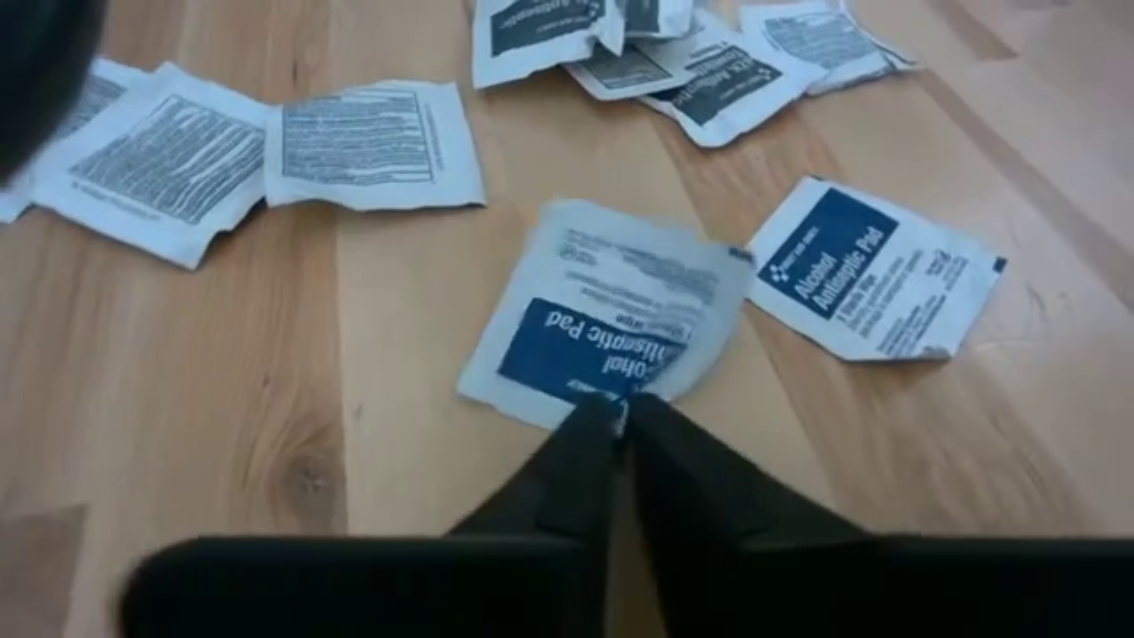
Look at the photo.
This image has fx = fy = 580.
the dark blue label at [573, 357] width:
1.5 cm
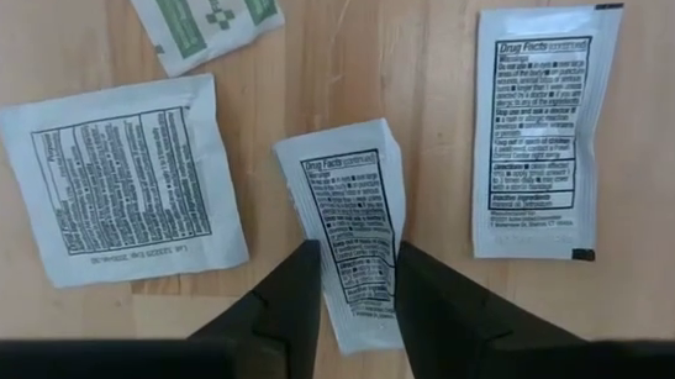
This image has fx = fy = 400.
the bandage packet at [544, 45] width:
2.9 cm
